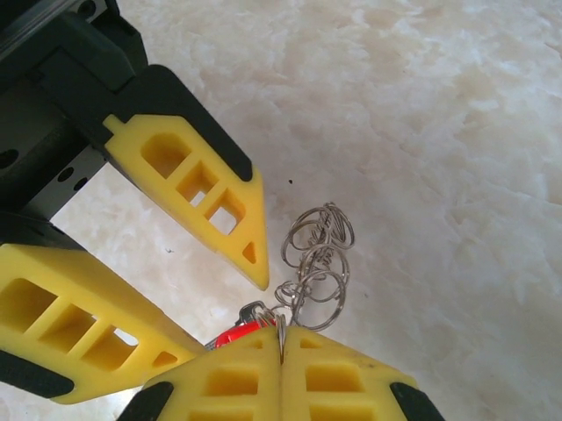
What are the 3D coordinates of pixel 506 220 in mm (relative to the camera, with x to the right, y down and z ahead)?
(177, 5, 270)

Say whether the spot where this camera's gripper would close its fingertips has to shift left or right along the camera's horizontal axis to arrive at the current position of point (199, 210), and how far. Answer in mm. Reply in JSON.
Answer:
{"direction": "left", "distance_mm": 23}

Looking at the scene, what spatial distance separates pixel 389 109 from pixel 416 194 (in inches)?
3.69

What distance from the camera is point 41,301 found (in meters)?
0.09

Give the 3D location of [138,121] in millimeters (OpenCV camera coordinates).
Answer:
(-37, -24, 88)

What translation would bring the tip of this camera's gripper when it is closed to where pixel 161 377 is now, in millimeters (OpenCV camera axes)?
(-24, -4, -27)

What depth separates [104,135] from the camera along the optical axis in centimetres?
8.5

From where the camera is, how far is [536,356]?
228 millimetres

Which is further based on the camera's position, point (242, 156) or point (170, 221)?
point (170, 221)

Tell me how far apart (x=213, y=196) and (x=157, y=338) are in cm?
4.2

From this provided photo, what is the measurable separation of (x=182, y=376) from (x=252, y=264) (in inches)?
1.73

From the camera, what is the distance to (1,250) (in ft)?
0.25

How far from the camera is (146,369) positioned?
0.09 meters

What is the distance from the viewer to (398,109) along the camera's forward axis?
0.33 metres

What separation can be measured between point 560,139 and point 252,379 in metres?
0.35

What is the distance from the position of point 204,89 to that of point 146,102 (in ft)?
0.98

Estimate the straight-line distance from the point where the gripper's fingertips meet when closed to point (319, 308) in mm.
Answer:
168

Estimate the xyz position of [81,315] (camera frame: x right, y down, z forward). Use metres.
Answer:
(-0.055, 0.028, 0.095)

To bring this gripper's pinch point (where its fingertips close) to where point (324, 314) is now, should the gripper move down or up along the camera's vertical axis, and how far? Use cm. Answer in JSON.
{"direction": "down", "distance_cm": 3.8}

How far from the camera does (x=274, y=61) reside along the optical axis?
371mm

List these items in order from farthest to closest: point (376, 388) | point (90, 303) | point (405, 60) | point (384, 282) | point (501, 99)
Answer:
point (405, 60) → point (501, 99) → point (384, 282) → point (90, 303) → point (376, 388)

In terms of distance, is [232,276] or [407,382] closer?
[407,382]

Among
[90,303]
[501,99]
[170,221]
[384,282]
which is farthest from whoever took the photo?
[501,99]

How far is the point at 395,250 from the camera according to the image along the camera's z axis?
0.27 meters

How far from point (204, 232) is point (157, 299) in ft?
0.65

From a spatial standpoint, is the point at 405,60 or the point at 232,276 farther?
the point at 405,60

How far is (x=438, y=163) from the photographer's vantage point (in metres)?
0.30
